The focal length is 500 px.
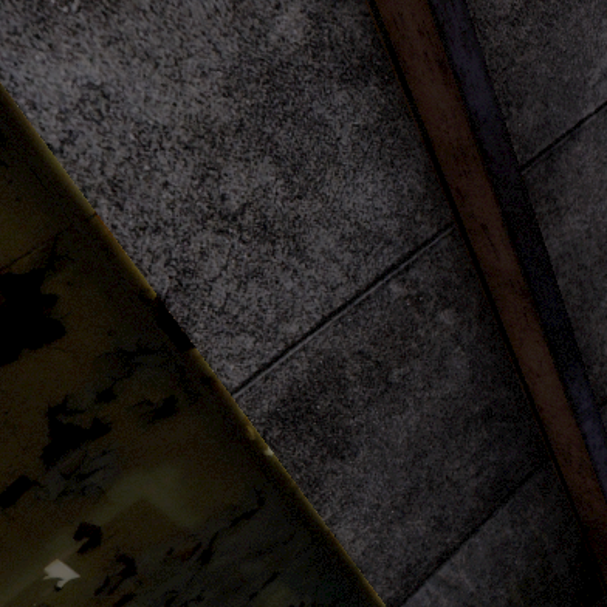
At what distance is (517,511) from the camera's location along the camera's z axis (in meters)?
2.40

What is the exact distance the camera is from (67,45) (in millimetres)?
1185

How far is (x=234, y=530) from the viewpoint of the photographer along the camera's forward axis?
1995mm

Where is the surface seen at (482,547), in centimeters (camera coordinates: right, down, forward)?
(82, 112, 234)

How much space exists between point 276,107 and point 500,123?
684 mm

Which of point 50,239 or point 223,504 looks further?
point 223,504

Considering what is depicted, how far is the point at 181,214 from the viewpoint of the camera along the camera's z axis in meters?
1.40

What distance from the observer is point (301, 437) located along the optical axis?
1.76 m

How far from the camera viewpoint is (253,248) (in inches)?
59.7

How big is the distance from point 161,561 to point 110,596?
20 centimetres

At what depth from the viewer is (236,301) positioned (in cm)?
153

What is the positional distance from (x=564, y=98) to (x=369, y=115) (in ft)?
2.94

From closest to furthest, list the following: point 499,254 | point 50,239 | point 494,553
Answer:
point 50,239 → point 499,254 → point 494,553

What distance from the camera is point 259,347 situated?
161 centimetres

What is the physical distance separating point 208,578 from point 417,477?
0.92 m

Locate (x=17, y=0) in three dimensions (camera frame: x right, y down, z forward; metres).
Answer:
(-0.67, -0.71, 1.12)

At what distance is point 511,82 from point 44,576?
2390mm

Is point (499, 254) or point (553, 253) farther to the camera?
point (553, 253)

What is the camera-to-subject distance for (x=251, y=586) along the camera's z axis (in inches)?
82.5

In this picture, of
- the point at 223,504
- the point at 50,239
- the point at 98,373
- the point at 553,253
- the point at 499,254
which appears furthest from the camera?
the point at 553,253

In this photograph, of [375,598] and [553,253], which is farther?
[375,598]

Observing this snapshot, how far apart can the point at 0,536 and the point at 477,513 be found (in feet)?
6.18

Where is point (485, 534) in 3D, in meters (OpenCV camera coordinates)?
(0.83, 1.06, 2.33)
